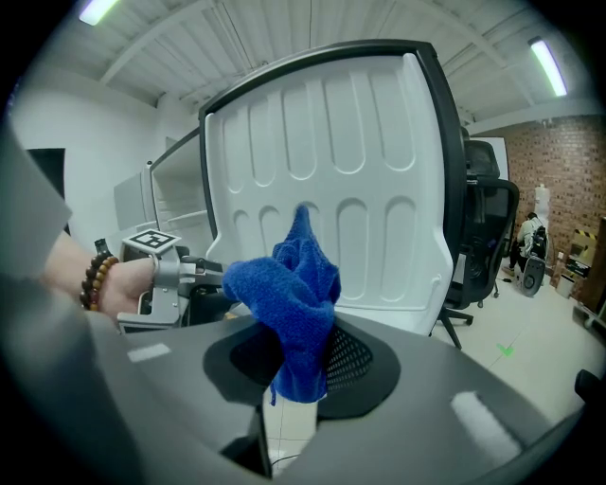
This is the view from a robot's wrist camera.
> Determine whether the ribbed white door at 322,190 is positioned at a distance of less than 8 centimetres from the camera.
no
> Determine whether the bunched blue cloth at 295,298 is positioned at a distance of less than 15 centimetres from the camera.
yes
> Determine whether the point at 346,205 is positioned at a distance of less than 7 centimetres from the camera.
no
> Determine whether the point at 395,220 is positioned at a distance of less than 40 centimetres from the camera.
yes
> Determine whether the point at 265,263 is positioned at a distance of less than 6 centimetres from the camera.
no
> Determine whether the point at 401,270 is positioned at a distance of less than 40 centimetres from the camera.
yes
